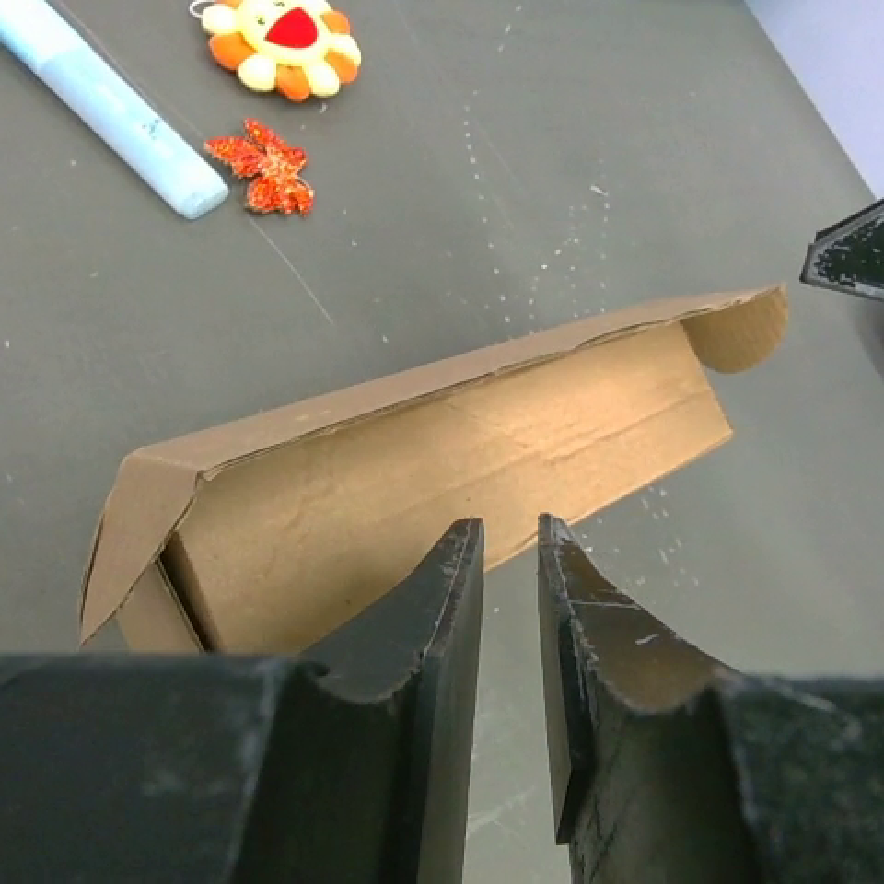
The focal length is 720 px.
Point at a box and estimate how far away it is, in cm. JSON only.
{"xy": [249, 533], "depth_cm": 15.7}
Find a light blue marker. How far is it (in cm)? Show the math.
Pixel: (24, 26)
Opposite edges: (79, 113), (116, 74)
Span in pixels = √((116 - 79)² + (113 - 74)²) = 54 px
Physical span ≈ 2.1 cm
Distance from the camera = focal length × physical span / span in pixels = 720 × 2.1 / 54 = 28.0 cm
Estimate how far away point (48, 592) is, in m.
0.208
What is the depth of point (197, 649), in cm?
15.4
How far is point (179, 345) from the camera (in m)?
0.257
